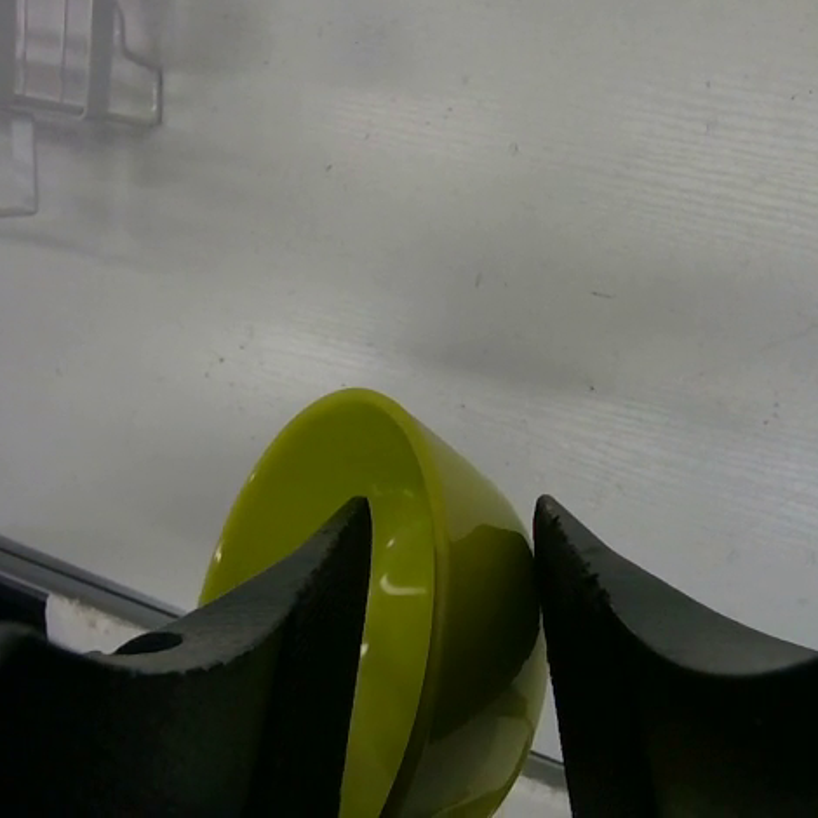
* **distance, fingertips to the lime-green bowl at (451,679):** 44 mm.
